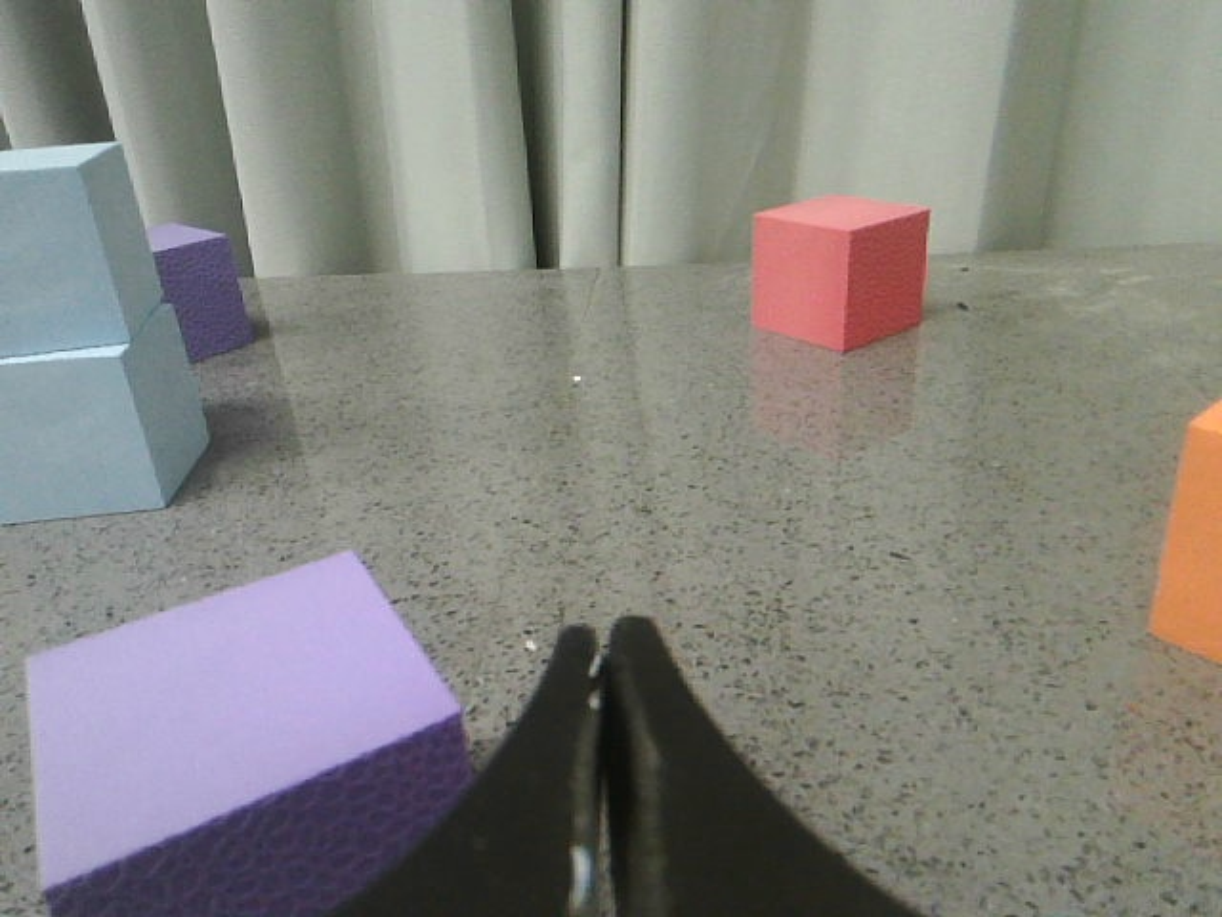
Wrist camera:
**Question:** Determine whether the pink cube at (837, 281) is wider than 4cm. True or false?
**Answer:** True

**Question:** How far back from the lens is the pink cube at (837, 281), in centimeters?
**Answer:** 44.5cm

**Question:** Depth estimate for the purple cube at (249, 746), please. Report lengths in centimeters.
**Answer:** 14.9cm

